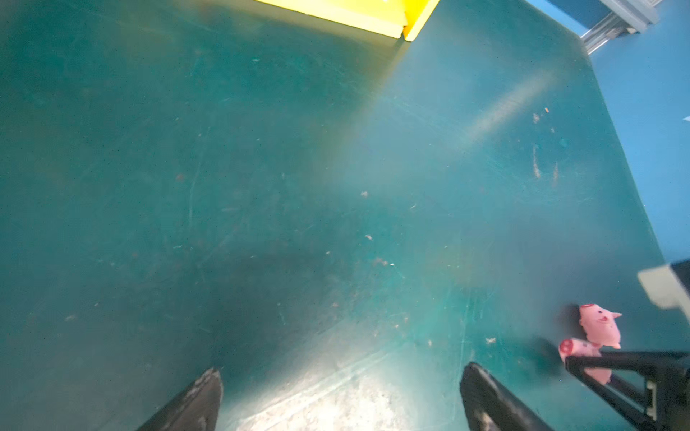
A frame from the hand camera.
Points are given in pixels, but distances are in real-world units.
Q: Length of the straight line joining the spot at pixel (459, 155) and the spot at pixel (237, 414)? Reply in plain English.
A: The spot at pixel (459, 155) and the spot at pixel (237, 414) sit about 319 mm from each other.
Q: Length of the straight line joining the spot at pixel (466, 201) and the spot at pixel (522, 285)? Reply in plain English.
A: The spot at pixel (466, 201) and the spot at pixel (522, 285) sit about 112 mm from each other.
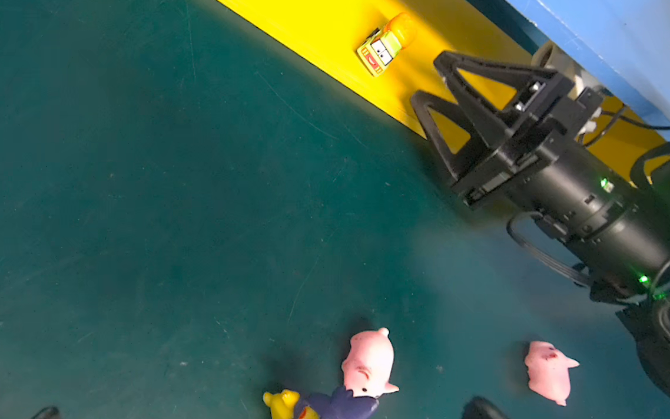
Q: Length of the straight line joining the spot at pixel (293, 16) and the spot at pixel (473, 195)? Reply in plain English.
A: The spot at pixel (293, 16) and the spot at pixel (473, 195) sit about 194 mm from each other.
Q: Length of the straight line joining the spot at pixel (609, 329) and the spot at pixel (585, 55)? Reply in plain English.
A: The spot at pixel (609, 329) and the spot at pixel (585, 55) sit about 317 mm from each other.
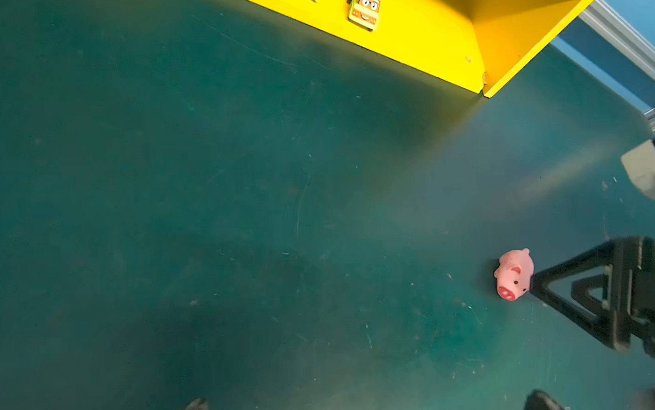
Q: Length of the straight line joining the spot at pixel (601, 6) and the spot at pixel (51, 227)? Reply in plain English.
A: The spot at pixel (601, 6) and the spot at pixel (51, 227) sit about 730 mm from each other.
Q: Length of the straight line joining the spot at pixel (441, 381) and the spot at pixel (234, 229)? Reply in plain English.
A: The spot at pixel (441, 381) and the spot at pixel (234, 229) sit about 181 mm from each other.
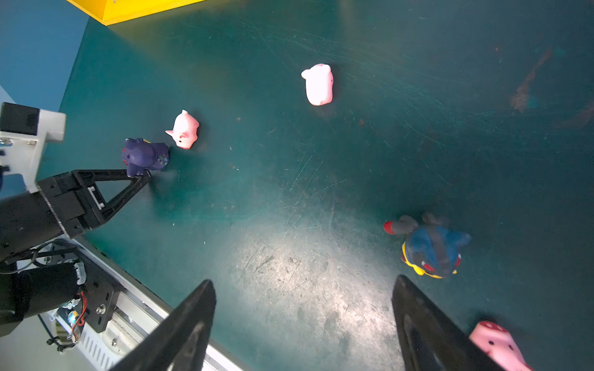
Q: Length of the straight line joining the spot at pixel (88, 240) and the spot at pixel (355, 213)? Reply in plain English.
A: The spot at pixel (88, 240) and the spot at pixel (355, 213) sit about 466 mm from each other.
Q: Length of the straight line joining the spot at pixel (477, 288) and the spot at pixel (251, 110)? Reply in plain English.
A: The spot at pixel (477, 288) and the spot at pixel (251, 110) sit about 301 mm from each other.
